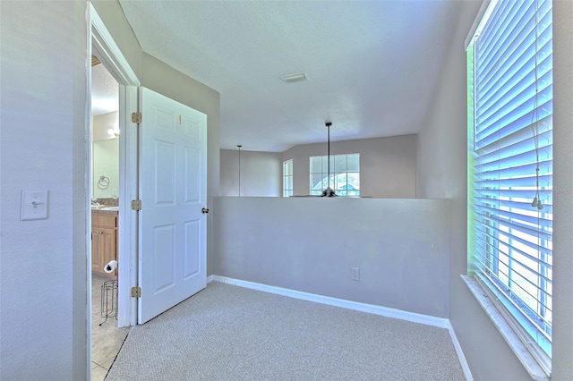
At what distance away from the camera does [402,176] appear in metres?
5.73

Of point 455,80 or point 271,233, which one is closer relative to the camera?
point 455,80

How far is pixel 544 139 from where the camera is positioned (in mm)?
805

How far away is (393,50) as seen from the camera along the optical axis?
223 centimetres

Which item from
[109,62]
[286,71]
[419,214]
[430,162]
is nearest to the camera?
[109,62]

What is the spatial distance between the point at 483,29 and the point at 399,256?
1791 mm

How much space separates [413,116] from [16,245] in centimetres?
475

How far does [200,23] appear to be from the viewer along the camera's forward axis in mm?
1963

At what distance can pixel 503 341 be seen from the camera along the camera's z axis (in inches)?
40.8

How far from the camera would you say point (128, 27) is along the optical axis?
79.0 inches

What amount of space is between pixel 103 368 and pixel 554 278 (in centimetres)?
237

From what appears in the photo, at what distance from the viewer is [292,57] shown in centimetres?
240

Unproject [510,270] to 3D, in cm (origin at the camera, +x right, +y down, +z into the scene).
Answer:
(94, 34, 106)

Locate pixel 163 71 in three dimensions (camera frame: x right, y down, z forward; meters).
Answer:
(-1.27, -1.22, 2.60)

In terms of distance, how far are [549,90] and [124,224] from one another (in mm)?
2650

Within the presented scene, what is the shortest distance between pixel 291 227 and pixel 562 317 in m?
2.31

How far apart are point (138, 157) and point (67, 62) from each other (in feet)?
3.60

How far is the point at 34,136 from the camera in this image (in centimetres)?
103

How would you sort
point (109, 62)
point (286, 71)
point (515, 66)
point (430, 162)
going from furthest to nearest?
point (430, 162) → point (286, 71) → point (109, 62) → point (515, 66)

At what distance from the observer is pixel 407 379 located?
5.16 feet

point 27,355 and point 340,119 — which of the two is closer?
point 27,355

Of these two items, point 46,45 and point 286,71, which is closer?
point 46,45

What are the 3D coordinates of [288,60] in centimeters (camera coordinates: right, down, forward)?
(2, -127, 245)
